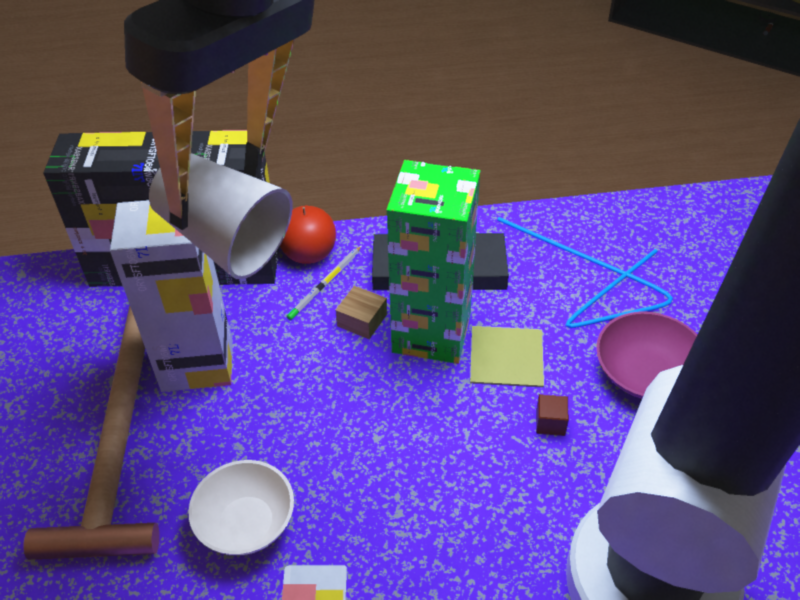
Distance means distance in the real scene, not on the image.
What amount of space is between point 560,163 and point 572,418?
143.2cm

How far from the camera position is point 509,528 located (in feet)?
2.595

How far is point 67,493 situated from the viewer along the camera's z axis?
0.822m

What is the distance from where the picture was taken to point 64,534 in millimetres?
765

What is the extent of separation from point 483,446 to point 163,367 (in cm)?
32.3

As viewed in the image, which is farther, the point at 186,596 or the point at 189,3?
the point at 186,596

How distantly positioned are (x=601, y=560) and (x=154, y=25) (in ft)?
1.752

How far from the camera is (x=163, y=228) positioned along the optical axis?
30.06 inches

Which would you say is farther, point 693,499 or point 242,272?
point 242,272

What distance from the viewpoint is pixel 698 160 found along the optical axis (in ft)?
7.236

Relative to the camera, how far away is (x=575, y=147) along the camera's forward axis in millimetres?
2248

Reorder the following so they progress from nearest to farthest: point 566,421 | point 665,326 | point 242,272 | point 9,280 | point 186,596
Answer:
point 242,272 < point 186,596 < point 566,421 < point 665,326 < point 9,280

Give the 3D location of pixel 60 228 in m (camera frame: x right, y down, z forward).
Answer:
(-0.798, -0.168, 2.073)

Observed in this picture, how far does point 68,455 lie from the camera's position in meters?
0.849

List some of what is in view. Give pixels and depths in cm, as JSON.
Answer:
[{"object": "cup", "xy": [225, 213], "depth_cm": 63.3}, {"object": "hammer", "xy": [105, 477], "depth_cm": 80.4}]

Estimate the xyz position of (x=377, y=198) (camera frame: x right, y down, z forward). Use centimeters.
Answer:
(-5.4, -24.5, 212.8)

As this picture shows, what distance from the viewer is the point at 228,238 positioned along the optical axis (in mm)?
631

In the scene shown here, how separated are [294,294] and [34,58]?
1.963 m
